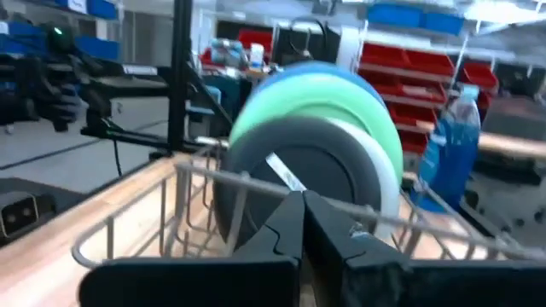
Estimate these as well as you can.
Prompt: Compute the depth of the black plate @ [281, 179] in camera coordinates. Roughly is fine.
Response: In this image, the depth of the black plate @ [281, 179] is roughly 292 mm.

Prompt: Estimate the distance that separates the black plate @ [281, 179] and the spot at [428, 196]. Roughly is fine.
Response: A straight line from the black plate @ [281, 179] to the spot at [428, 196] would be 484 mm long.

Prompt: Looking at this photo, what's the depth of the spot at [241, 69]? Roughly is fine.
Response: Looking through the camera, the spot at [241, 69] is about 2343 mm away.

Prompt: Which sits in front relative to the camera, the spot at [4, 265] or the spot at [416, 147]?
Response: Weighing the spot at [4, 265] against the spot at [416, 147] for camera distance, the nearer is the spot at [4, 265].

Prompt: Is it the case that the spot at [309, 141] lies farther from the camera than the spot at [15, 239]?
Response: No.

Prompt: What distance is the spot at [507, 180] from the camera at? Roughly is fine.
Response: The z-distance from the camera to the spot at [507, 180] is 2332 mm.

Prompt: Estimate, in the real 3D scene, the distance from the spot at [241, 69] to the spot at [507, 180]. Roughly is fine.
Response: The spot at [241, 69] and the spot at [507, 180] sit about 2463 mm from each other.

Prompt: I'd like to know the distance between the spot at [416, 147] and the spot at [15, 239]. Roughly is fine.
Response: Between the spot at [416, 147] and the spot at [15, 239], the distance is 3636 mm.

